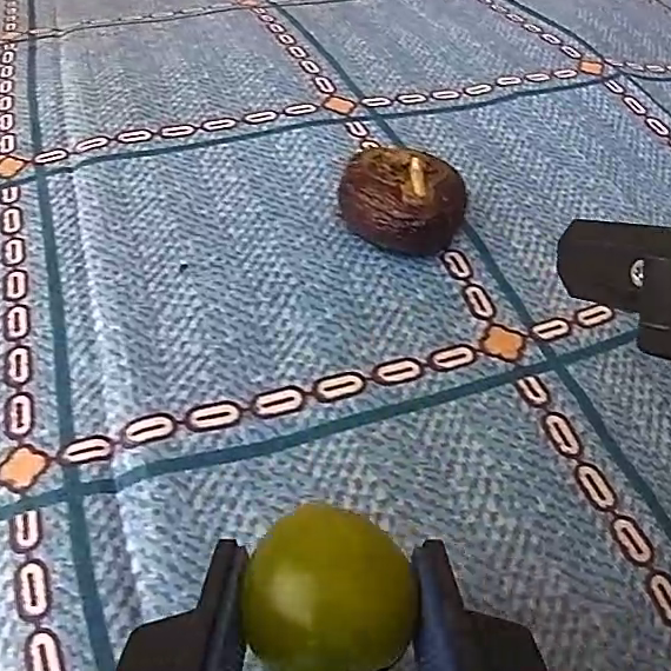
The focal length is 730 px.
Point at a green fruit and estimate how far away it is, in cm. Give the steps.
Location: (329, 591)
Opposite edges: (265, 537), (391, 664)
Span in pixels = sqrt((391 - 265)^2 + (664 - 537)^2) = 179 px
Physical span: about 2.8 cm
Depth = focal length * physical span / span in pixels = 730 * 2.8 / 179 = 11.4 cm
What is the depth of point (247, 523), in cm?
15.3
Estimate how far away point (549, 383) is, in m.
0.18
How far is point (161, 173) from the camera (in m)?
0.24
